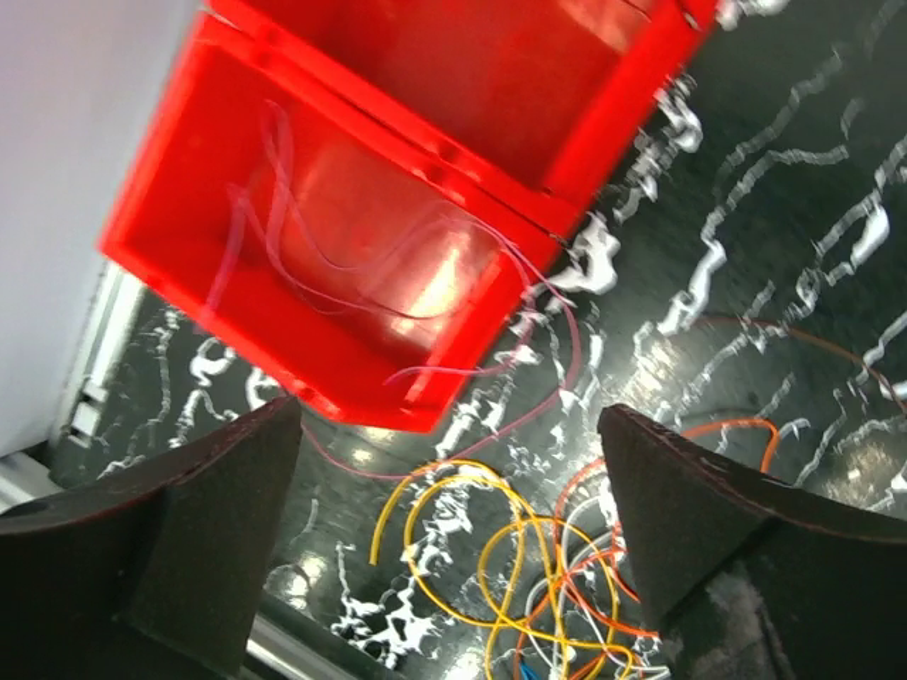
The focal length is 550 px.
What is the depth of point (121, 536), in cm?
7.1
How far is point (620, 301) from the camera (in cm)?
29.1
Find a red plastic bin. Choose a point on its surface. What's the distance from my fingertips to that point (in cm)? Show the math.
Where the fingertips would meet: at (448, 417), depth ≈ 14.9 cm
Red plastic bin: at (363, 183), depth ≈ 30.4 cm
Ahead = object depth - fingertip depth = 30.4 - 14.9 = 15.5 cm
Right of the fingertips ≈ -4.9 cm
Down from the fingertips ≈ -10.9 cm
Straight-line distance = sqrt(ahead^2 + right^2 + down^2) = sqrt(15.5^2 + (-4.9)^2 + (-10.9)^2) = 19.6 cm
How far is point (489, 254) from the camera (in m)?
0.30
